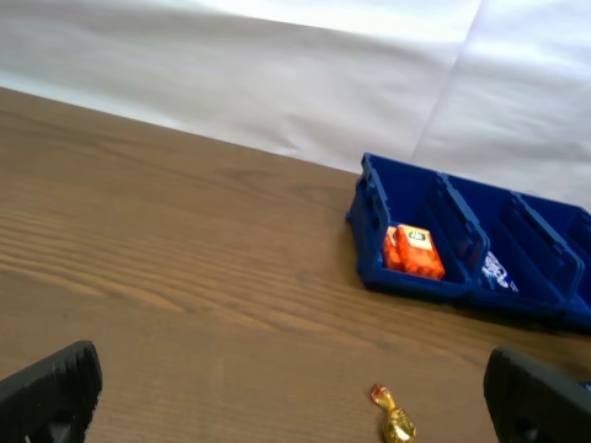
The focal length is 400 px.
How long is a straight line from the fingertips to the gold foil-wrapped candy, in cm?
20.9 centimetres
